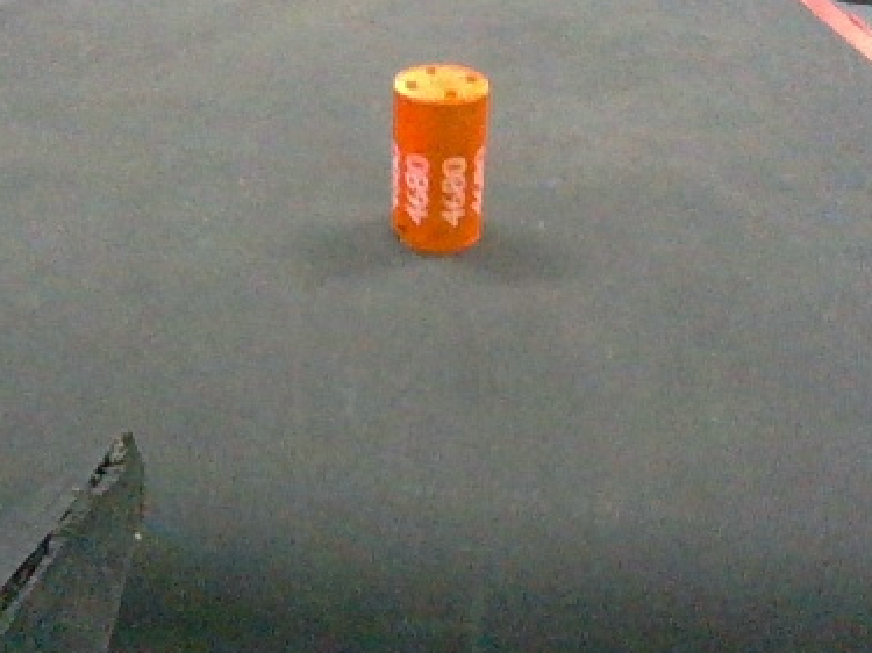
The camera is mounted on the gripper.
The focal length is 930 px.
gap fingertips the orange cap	343 mm
